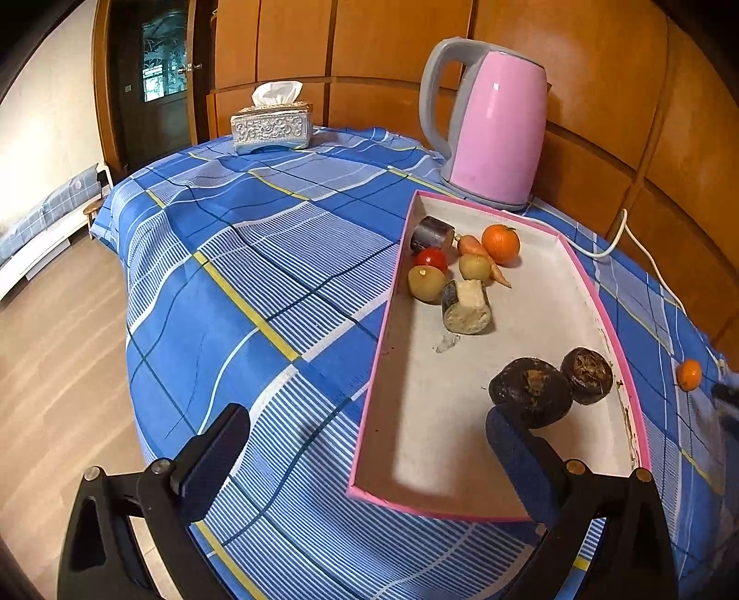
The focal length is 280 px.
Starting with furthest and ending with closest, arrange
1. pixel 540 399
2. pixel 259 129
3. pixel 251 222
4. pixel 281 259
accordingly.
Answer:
pixel 259 129 > pixel 251 222 > pixel 281 259 > pixel 540 399

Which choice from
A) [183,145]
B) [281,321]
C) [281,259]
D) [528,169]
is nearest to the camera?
[281,321]

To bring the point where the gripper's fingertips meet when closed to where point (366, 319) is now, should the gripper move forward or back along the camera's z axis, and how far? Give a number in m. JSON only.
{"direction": "forward", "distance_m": 0.062}

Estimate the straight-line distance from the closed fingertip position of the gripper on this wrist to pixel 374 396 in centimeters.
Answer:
0.7

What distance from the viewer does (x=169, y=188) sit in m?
0.363

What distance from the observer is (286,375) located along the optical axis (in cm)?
16.0

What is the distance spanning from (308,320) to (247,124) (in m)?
0.519

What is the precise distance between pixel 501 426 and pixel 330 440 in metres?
0.087

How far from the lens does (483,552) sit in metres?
0.100

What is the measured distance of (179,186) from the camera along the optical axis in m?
0.357

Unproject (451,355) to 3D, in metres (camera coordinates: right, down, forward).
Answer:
(0.055, 0.022, 0.177)

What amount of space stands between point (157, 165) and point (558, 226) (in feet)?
2.840

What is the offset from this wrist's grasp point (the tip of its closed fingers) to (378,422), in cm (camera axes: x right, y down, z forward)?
(0.6, 1.8, 1.1)

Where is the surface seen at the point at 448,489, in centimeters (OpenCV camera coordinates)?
(4.1, 8.4, 12.0)

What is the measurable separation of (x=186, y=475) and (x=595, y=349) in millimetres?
278

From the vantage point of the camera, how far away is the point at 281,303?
0.197 metres

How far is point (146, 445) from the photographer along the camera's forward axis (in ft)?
0.566

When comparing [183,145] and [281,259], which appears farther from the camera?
[183,145]

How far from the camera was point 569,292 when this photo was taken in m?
0.235

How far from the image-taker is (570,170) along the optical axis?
371mm

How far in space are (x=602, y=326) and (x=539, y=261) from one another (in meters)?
0.117

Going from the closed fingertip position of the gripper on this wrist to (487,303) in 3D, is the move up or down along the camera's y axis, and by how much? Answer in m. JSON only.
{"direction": "up", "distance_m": 0.046}

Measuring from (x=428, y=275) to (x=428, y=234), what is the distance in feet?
0.167

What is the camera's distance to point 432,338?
18.6 cm

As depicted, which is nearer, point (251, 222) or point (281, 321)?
point (281, 321)

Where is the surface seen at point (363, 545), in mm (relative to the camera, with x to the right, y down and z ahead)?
(-2, 125, 121)

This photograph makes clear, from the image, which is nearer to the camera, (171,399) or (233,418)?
(233,418)
